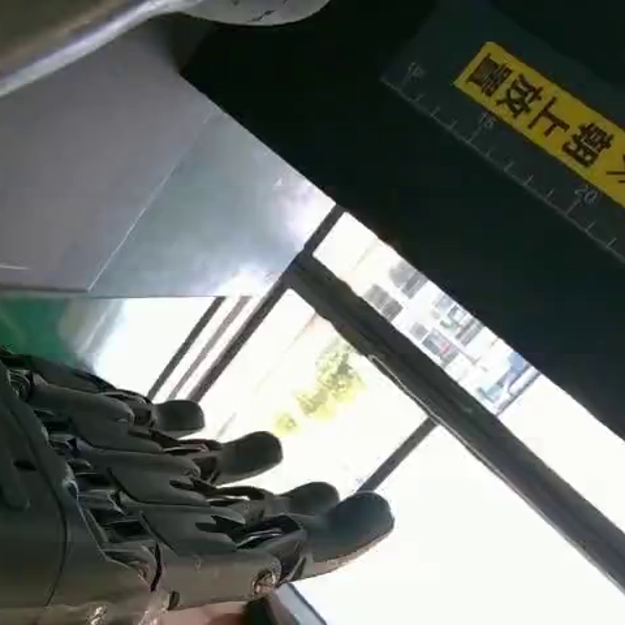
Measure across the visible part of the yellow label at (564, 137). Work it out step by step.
Real size: about 1.9 cm
Endpoints: (552, 155), (586, 107)
Size in the image = sqrt((586 - 552)^2 + (155 - 107)^2) = 59 px
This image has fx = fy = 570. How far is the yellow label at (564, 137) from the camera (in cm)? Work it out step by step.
Distance from the camera = focal length * real size / size in the image = 570 * 1.9 / 59 = 18.4 cm
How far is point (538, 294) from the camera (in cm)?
19.5
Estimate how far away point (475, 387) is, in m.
2.634
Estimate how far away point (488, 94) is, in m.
0.198
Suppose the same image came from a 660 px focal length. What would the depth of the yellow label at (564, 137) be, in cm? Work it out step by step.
Distance from the camera = focal length * real size / size in the image = 660 * 1.9 / 59 = 21.3 cm
